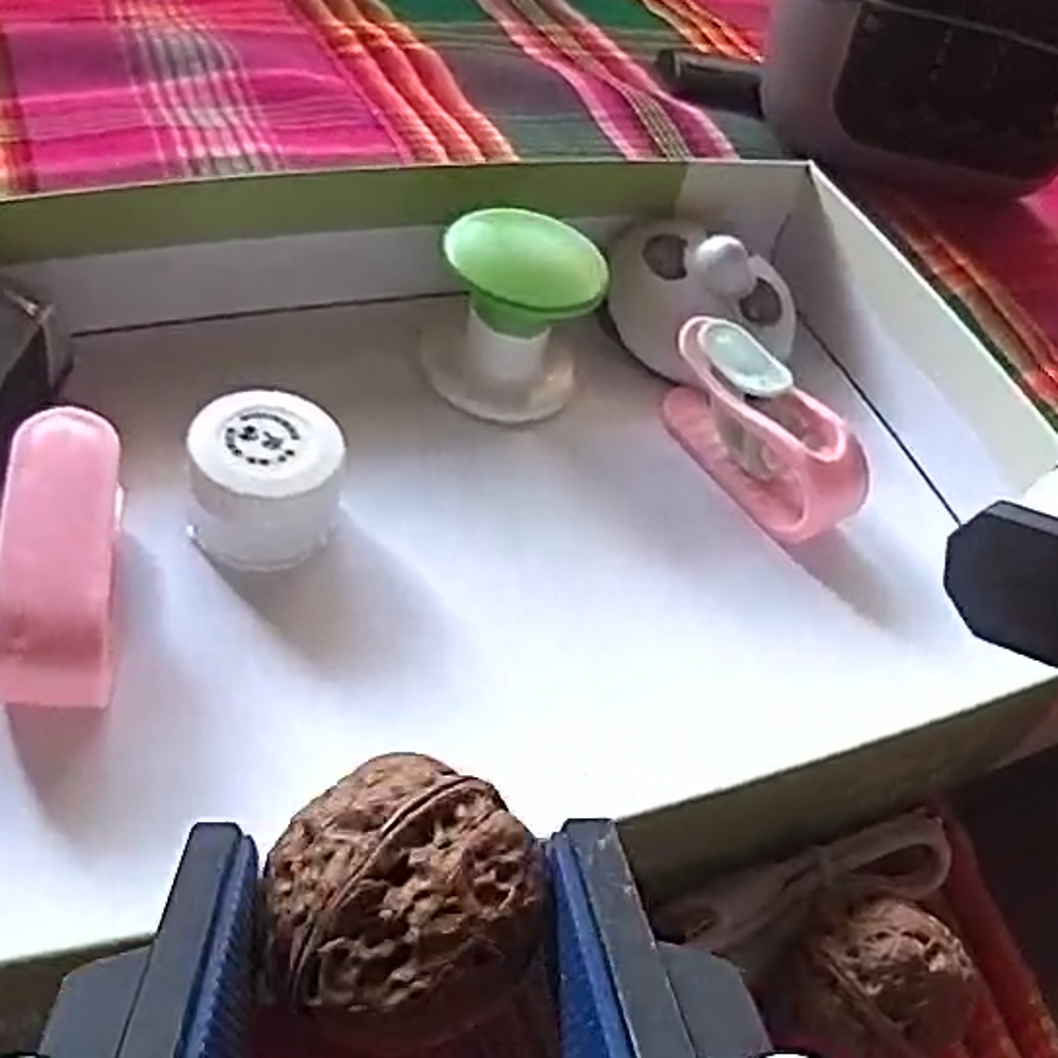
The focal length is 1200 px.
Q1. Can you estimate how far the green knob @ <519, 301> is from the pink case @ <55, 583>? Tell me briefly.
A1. The distance of the pink case @ <55, 583> from the green knob @ <519, 301> is about 10.2 centimetres.

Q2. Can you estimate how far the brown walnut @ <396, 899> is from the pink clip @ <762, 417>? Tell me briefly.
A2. The distance of the pink clip @ <762, 417> from the brown walnut @ <396, 899> is about 15.5 centimetres.

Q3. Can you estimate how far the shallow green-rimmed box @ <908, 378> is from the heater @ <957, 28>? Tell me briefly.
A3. The distance of the heater @ <957, 28> from the shallow green-rimmed box @ <908, 378> is about 13.4 centimetres.

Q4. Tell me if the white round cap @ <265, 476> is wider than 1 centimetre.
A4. Yep.

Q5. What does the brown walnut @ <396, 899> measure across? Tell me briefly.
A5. The brown walnut @ <396, 899> is approximately 2.9 centimetres in width.

